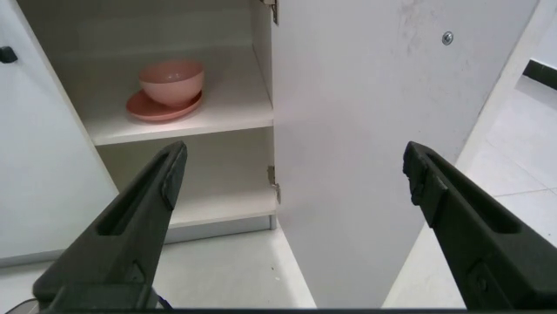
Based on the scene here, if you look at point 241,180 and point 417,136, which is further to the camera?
point 241,180

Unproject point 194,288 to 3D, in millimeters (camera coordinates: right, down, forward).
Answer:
(-214, 338, 730)

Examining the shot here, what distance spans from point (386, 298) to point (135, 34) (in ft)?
3.03

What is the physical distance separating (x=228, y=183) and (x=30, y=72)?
500 millimetres

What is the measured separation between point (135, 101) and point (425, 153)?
0.66 m

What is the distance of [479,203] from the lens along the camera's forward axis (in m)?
0.09

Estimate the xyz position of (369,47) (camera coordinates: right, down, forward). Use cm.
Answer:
(8.1, -9.7, 24.8)

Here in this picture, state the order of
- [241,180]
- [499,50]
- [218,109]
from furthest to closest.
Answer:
[241,180] → [218,109] → [499,50]

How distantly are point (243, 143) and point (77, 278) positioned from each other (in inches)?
34.26

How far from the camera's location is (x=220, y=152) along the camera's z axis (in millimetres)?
906

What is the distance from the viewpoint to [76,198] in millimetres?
615

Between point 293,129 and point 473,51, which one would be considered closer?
point 473,51

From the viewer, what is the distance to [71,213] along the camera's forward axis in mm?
641

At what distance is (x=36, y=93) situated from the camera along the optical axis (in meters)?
0.46

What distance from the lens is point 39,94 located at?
0.46 m

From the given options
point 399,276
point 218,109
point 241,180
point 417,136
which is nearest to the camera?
point 417,136

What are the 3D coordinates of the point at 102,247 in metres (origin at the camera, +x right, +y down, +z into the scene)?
(-0.043, 0.022, 0.069)

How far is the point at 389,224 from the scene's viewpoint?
28.0 centimetres

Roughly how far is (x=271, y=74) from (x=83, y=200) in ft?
1.62

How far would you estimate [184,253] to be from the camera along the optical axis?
0.80 m

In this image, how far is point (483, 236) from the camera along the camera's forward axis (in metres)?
0.07

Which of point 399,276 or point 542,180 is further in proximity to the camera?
point 542,180

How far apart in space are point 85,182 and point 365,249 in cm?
57.2
